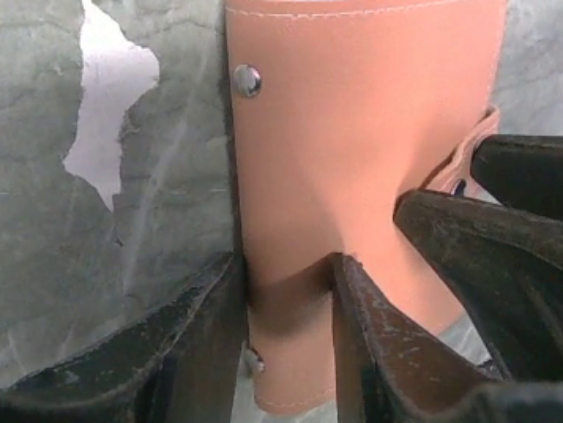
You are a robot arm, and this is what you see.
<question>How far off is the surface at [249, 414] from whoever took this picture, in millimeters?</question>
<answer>177 mm</answer>
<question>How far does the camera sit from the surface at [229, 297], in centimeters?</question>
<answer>12.4 cm</answer>
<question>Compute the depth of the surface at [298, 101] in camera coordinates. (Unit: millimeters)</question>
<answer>125 mm</answer>
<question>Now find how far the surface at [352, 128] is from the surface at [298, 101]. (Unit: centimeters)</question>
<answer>1.4 cm</answer>
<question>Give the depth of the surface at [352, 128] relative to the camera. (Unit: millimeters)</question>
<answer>131 mm</answer>
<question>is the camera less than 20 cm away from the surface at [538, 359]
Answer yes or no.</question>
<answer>yes</answer>
